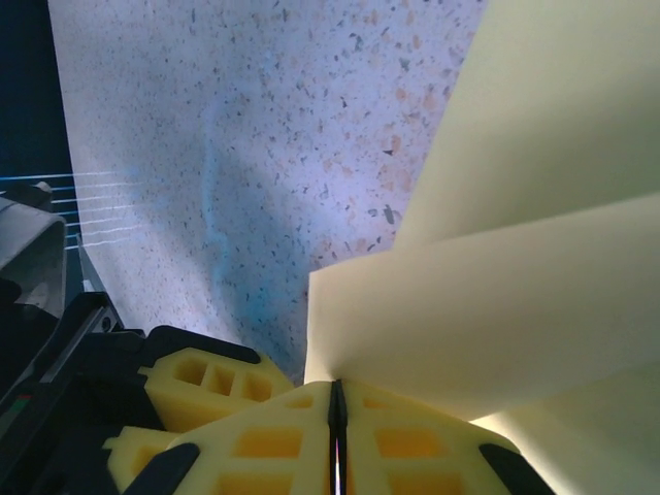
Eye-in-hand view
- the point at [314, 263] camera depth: 13.8 centimetres
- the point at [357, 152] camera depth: 11.2 centimetres
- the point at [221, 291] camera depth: 20.6 centimetres
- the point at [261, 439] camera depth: 7.1 centimetres
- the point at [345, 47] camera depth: 10.8 centimetres
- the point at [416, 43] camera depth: 9.1 centimetres
